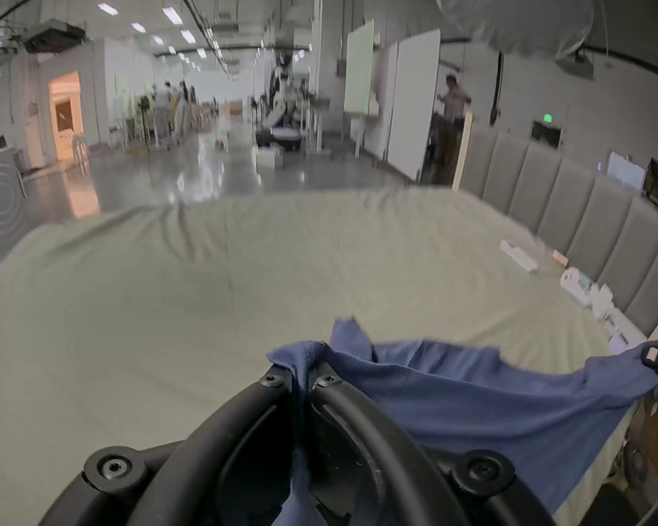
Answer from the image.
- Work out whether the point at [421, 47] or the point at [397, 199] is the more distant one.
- The point at [421, 47] is further away.
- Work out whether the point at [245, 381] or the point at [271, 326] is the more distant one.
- The point at [271, 326] is further away.
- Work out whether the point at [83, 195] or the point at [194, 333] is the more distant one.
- The point at [83, 195] is further away.
